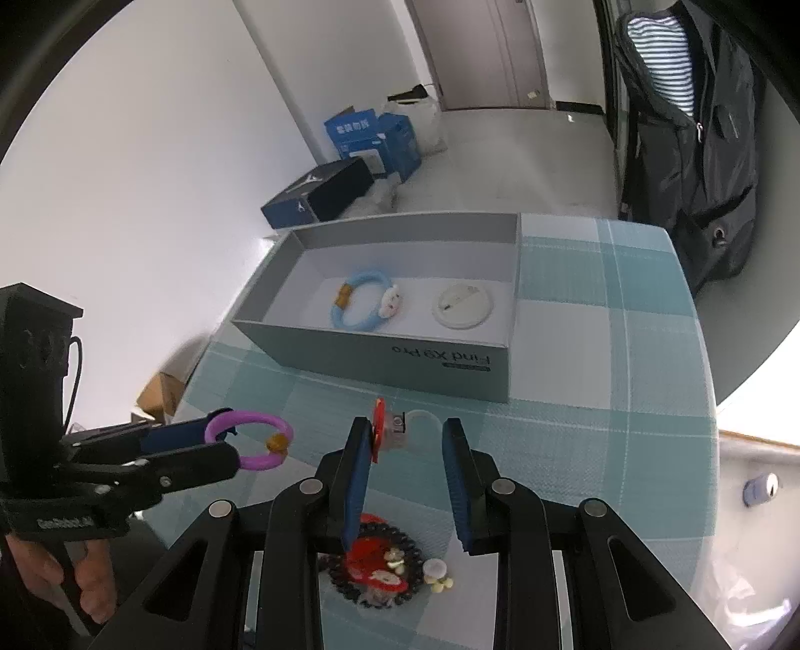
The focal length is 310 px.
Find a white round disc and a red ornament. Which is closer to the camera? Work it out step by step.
White round disc: at (463, 304), depth ~ 21.3 cm
Red ornament: at (370, 565), depth ~ 13.2 cm
Compare the depths: 13.2 < 21.3
Closer: red ornament
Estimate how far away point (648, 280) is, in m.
0.178
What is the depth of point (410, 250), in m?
0.217
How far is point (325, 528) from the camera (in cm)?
6.5
